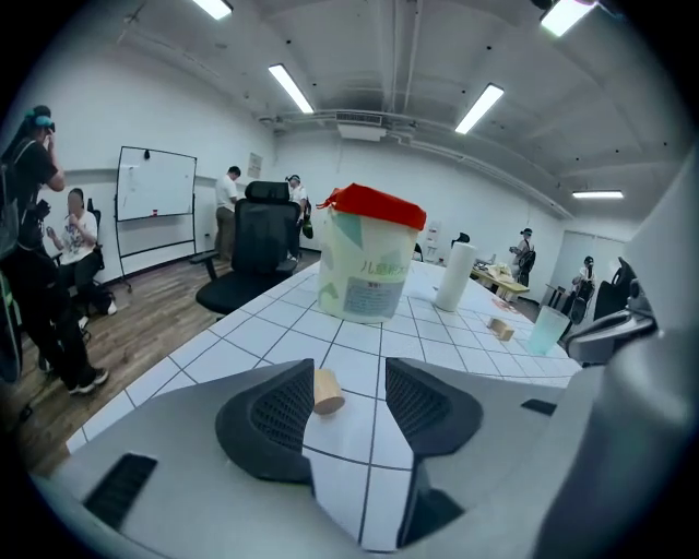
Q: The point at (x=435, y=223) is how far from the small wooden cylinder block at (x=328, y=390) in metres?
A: 4.03 meters
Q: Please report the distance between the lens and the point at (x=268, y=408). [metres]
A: 0.07 meters
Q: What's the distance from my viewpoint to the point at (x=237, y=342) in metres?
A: 0.18 meters
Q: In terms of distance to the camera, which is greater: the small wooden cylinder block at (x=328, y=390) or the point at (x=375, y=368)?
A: the point at (x=375, y=368)
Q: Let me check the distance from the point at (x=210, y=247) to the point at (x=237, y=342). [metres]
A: 3.57 meters
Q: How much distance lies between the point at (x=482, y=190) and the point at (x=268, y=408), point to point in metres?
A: 4.77 meters
